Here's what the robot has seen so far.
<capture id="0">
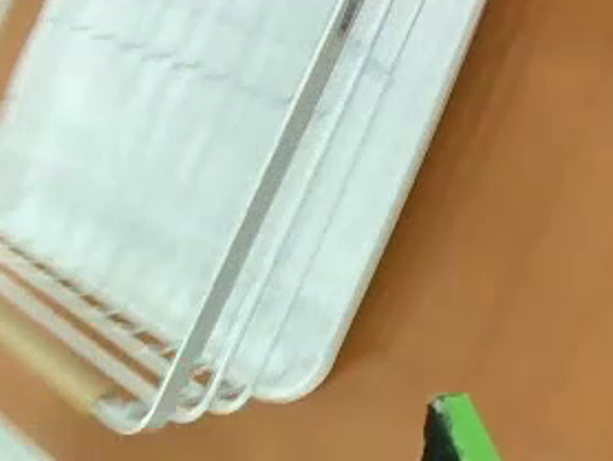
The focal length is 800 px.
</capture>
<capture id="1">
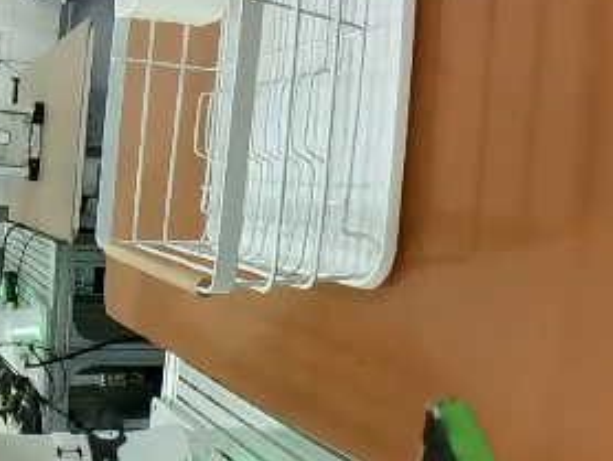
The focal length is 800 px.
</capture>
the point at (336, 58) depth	65.3 centimeters
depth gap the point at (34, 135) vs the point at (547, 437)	215.8 centimeters
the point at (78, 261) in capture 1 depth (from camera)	219.1 centimeters
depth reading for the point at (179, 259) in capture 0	50.8 centimeters
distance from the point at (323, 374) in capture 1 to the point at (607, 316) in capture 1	30.5 centimeters
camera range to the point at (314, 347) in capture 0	44.9 centimeters
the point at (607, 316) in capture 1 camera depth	41.4 centimeters
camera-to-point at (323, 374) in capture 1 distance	67.0 centimeters
